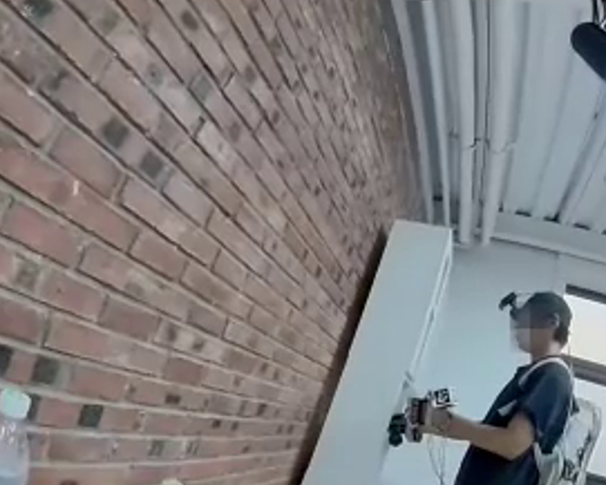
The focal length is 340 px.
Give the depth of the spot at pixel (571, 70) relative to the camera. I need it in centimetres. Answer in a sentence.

Its depth is about 137 centimetres.

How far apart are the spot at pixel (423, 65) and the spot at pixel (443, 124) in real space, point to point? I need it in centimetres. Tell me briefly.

Roughly 32 centimetres in a straight line.

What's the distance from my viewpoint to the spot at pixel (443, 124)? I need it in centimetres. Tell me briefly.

Somewhere near 174 centimetres.

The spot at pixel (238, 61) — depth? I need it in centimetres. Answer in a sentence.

That's 67 centimetres.

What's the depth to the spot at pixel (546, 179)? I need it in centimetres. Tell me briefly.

Roughly 205 centimetres from the viewpoint.

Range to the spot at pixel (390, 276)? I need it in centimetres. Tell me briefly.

Maybe 138 centimetres.

